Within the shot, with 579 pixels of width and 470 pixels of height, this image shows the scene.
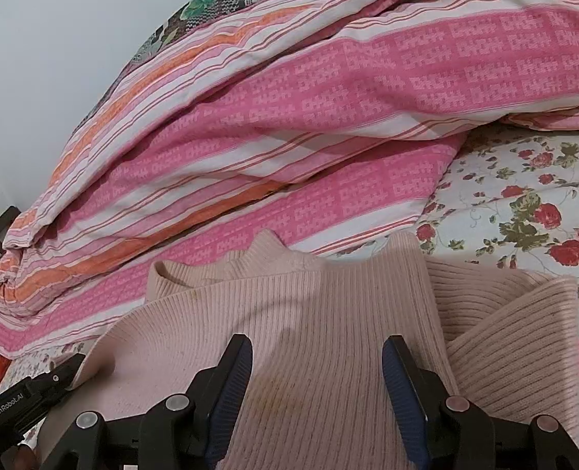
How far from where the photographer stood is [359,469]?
8.2cm

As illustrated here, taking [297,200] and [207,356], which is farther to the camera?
[297,200]

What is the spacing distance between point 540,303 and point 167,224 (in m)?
0.325

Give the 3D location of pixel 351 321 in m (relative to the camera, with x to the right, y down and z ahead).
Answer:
(0.029, 0.041, 0.144)

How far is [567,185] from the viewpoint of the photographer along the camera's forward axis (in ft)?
0.477

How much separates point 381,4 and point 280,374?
0.870ft

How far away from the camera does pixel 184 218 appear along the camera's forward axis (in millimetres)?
316

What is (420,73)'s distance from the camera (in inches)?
7.17

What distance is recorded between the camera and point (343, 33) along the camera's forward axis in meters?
0.198

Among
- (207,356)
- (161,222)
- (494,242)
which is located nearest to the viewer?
(494,242)

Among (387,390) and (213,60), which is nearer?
(387,390)

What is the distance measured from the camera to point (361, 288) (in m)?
0.157

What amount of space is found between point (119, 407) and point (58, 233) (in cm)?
33.7

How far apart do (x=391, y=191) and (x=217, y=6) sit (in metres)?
0.319

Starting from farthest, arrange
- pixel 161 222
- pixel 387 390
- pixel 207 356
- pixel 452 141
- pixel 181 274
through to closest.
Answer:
pixel 161 222 > pixel 181 274 > pixel 452 141 > pixel 207 356 > pixel 387 390

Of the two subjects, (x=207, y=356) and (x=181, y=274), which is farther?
(x=181, y=274)

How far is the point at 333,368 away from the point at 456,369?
0.171ft

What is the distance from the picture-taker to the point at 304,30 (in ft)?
0.678

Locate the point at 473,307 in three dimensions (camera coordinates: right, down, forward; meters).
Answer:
(0.082, 0.031, 0.123)

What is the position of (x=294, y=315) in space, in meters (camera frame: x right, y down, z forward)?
(0.002, 0.043, 0.165)

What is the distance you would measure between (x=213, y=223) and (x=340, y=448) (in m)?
0.260

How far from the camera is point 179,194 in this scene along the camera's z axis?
0.295 m

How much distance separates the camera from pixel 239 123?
9.17 inches
